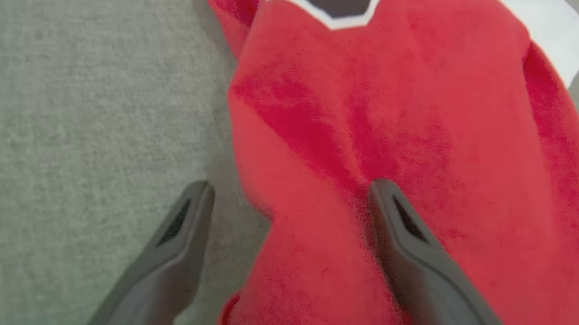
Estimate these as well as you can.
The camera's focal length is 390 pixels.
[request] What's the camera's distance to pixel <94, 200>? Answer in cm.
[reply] Measured from the camera, pixel <94, 200> is 10.1 centimetres away.
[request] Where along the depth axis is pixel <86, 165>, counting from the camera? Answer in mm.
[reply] The distance between the lens and pixel <86, 165> is 105 millimetres.
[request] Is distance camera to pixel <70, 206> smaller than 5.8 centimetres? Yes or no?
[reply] No.
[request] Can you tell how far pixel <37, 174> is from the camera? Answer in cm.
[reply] The range from the camera to pixel <37, 174> is 10.0 centimetres.
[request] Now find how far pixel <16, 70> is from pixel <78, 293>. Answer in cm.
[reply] The direct distance between pixel <78, 293> and pixel <16, 70> works out to 7.3 centimetres.
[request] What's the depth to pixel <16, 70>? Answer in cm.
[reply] Pixel <16, 70> is at a depth of 11.4 centimetres.
